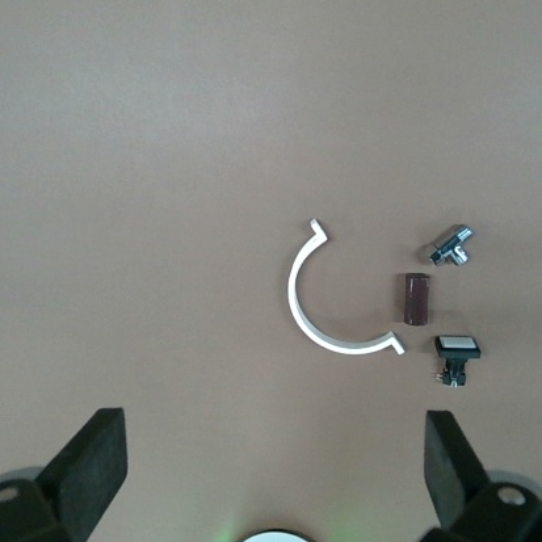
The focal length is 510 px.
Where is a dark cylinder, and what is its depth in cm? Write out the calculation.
Position in the image: (415, 314)
Opposite edges: (415, 325), (417, 273)
Apparent span = √((417 − 415)² + (325 − 273)²) = 52 px
Actual span ≈ 6.4 cm
Depth = focal length × actual span ÷ apparent span = 510 × 6.4 ÷ 52 = 62.8 cm
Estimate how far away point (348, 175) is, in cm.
62.2
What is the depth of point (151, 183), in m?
0.637
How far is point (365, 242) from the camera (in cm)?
63.6
